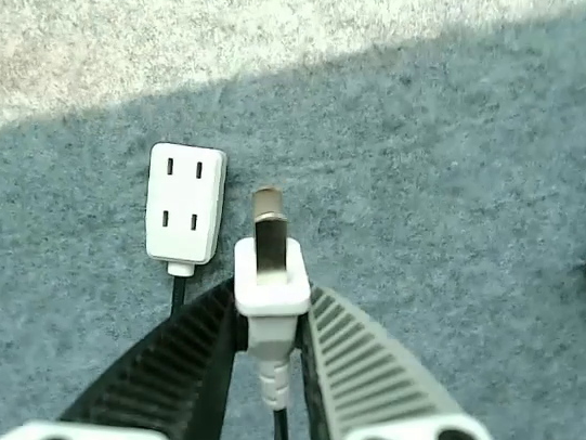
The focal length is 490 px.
camera depth of the spot at (3, 105) = 21.2 cm
camera depth of the white outlet socket near (185, 203) = 20.4 cm
camera depth of the grey carpeted bench near (455, 173) = 23.6 cm
camera depth of the white two-prong plug near (271, 284) = 11.4 cm
camera depth of the spot at (461, 37) = 23.0 cm
camera depth of the spot at (353, 364) = 9.5 cm
depth at the spot at (83, 190) = 21.9 cm
lens-to-spot at (524, 330) distance = 24.7 cm
